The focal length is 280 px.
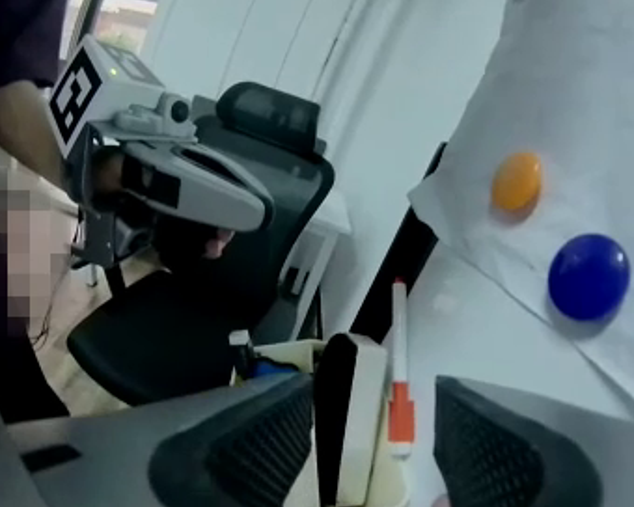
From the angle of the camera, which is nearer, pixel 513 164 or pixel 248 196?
pixel 513 164

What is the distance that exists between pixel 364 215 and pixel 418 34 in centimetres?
118.9

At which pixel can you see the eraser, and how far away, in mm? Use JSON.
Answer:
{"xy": [358, 435], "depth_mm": 149}

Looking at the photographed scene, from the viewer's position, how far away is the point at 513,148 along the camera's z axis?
116 millimetres

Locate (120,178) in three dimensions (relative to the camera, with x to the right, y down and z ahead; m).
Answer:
(-0.144, -0.052, 0.186)

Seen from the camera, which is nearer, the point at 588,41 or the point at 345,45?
the point at 588,41

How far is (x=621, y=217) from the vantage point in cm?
5.7

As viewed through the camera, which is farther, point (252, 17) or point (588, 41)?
point (252, 17)

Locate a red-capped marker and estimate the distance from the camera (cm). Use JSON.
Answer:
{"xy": [403, 371], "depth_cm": 16.5}

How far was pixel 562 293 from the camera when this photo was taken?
2.81 inches

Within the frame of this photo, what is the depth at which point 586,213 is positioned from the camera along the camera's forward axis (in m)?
0.07

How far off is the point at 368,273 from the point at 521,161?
3.828 feet

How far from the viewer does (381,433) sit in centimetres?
16.1

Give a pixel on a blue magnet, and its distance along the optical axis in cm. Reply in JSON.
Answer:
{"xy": [590, 276], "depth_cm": 6.2}

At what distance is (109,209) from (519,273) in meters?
0.27

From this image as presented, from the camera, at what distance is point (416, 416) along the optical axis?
14.5 cm

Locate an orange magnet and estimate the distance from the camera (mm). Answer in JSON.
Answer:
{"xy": [519, 185], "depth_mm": 102}

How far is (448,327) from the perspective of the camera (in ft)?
0.46

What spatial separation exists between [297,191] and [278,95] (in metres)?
0.33

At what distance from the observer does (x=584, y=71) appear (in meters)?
0.07

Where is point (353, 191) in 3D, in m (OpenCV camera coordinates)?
(0.214, -0.378, 1.660)
